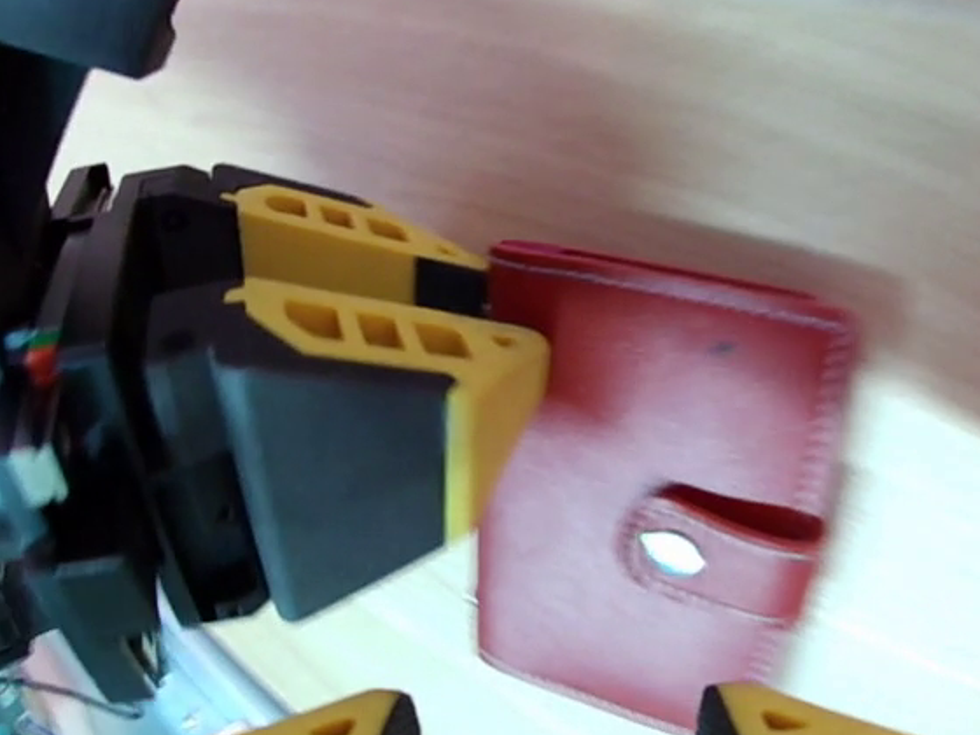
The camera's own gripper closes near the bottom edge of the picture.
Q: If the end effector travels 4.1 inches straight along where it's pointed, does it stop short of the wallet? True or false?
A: false
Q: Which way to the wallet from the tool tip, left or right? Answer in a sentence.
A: Horizontally, the wallet is offset from the gripper to the right.
